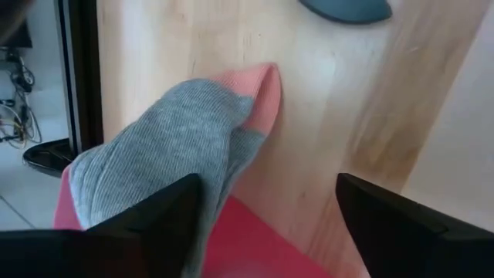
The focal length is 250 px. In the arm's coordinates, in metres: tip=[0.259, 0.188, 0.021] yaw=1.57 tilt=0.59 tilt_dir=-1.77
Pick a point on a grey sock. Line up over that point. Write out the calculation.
Grey sock: at (166, 150)
Spot straight below the gripper: (298, 166)
Gap right in the image ≈ -0.035 m
Gap up in the image ≈ 0.016 m
Image right, in the arm's axes = (cos(yaw), sin(yaw)) = (cos(1.57), sin(1.57)) = (0.001, 1.000)
Image up, in the arm's axes = (-sin(yaw), cos(yaw)) = (-1.000, 0.001)
Move = gap right × image right + gap up × image up = -0.035 × (0.001, 1.000) + 0.016 × (-1.000, 0.001) = (-0.016, -0.035) m
New position = tip + move = (0.259, 0.188) + (-0.016, -0.035) = (0.243, 0.153) m
Length of the move = √((-0.016)² + (-0.035)²) = 0.038 m
Lined up before moving (within 0.02 m)? 0.038 ≥ 0.02, so no
